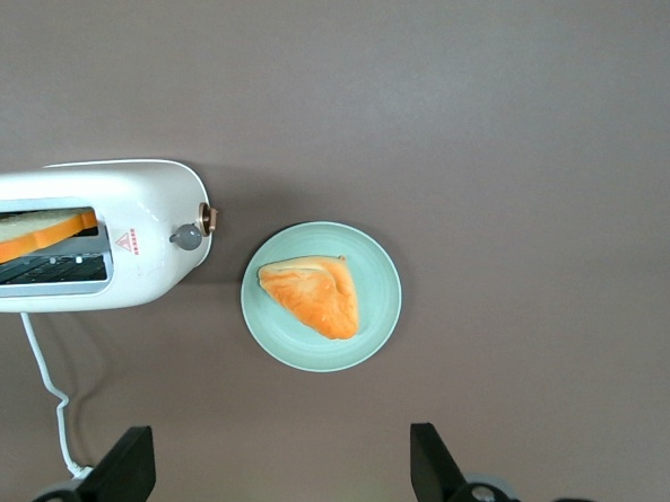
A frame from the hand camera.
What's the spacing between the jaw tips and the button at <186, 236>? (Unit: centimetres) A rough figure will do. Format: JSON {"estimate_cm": 28}
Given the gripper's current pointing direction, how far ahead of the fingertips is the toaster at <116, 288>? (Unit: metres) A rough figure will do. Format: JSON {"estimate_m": 0.24}
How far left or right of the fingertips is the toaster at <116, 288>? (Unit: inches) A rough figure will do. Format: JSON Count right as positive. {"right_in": -7}
